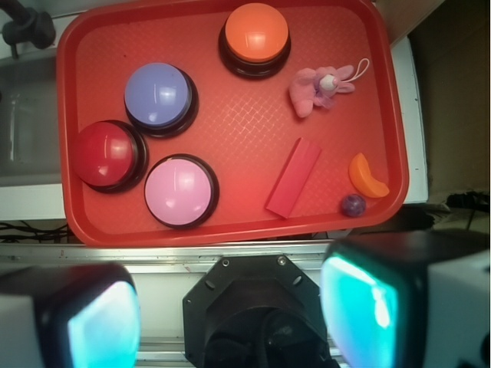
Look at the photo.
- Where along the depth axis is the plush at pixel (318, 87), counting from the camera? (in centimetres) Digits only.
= 27.9
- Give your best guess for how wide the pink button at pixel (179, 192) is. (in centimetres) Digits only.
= 7.8
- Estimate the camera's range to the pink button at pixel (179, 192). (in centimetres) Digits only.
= 26.7
